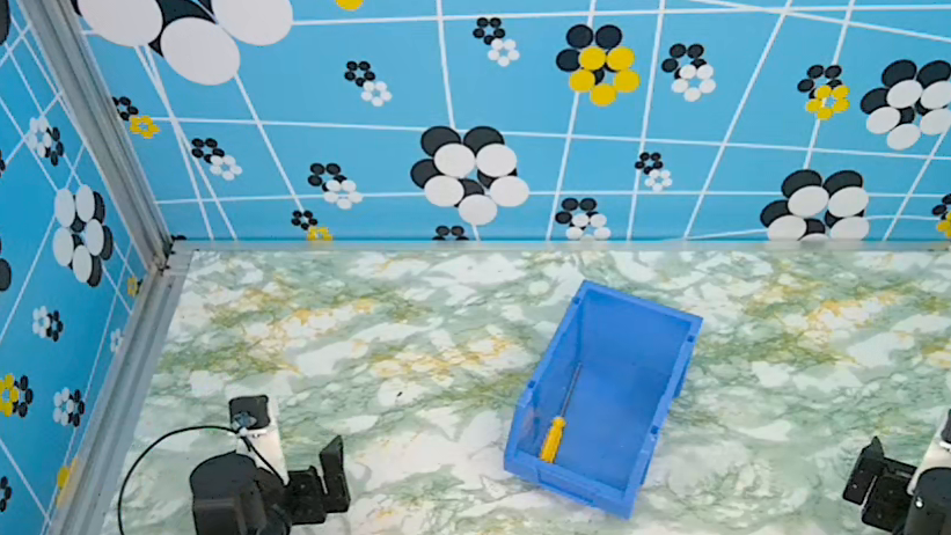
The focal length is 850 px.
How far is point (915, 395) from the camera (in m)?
1.060
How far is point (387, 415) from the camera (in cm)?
104.8
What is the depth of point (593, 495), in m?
0.919
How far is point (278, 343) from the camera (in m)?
1.125
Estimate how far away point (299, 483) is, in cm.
83.8
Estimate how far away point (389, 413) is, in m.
1.050
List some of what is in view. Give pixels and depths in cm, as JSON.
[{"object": "blue plastic bin", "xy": [613, 367], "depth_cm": 108.4}]
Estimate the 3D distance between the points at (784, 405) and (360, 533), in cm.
53.5
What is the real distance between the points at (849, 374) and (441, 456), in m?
0.526
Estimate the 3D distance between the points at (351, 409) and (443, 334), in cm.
16.0
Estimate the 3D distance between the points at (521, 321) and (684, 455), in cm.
28.3
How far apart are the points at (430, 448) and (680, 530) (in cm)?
30.6
